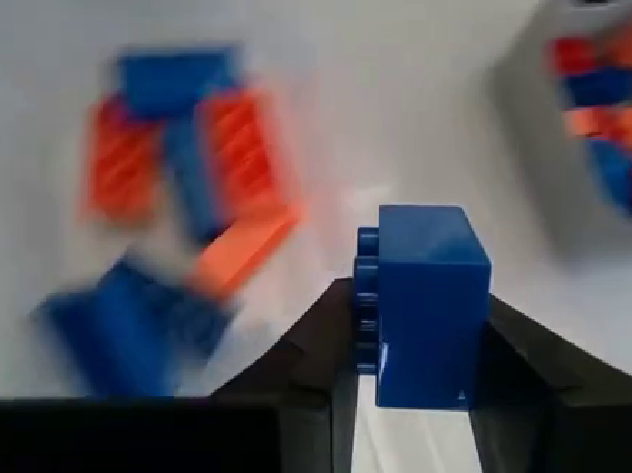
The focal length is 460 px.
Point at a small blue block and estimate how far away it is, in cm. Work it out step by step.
Location: (190, 161)
Edges: (175, 119), (213, 238)
Apparent size = √((213 - 175)² + (238 - 119)²) = 125 px
True size ≈ 6.7 cm
Depth = focal length × true size / apparent size = 460 × 6.7 / 125 = 24.7 cm
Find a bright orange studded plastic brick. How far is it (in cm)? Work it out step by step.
Location: (237, 136)
Edges: (215, 160), (272, 144)
Apparent size = √((272 - 215)² + (160 - 144)²) = 59 px
True size ≈ 3.0 cm
Depth = focal length × true size / apparent size = 460 × 3.0 / 59 = 23.4 cm
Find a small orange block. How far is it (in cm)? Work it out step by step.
Location: (123, 138)
Edges: (119, 221), (125, 111)
Apparent size = √((125 - 119)² + (221 - 111)²) = 110 px
True size ≈ 5.6 cm
Depth = focal length × true size / apparent size = 460 × 5.6 / 110 = 23.4 cm
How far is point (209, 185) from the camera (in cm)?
23.3
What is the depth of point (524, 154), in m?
0.346
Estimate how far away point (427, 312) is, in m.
0.083
